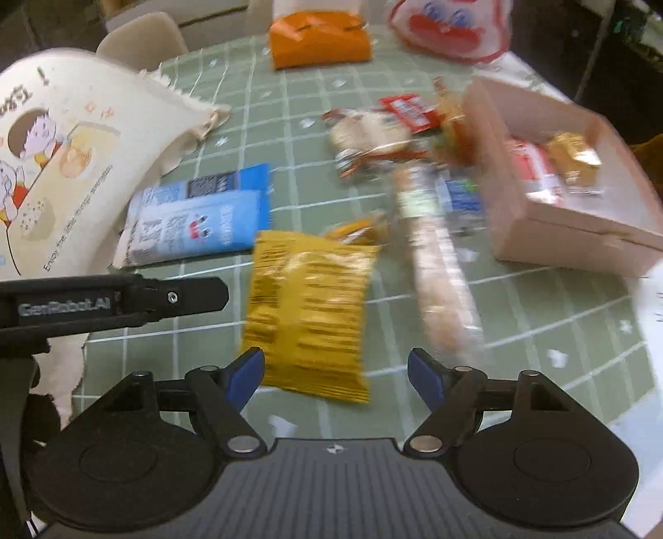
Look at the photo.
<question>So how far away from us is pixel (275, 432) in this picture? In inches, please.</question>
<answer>6.8 in</answer>
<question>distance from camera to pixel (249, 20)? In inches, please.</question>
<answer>28.1 in</answer>
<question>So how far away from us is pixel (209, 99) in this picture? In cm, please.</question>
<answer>36.8 cm</answer>
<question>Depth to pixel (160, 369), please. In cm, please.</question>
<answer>19.3 cm</answer>
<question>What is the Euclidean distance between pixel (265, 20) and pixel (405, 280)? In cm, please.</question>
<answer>100.3 cm</answer>
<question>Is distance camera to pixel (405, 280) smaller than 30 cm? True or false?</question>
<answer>True</answer>
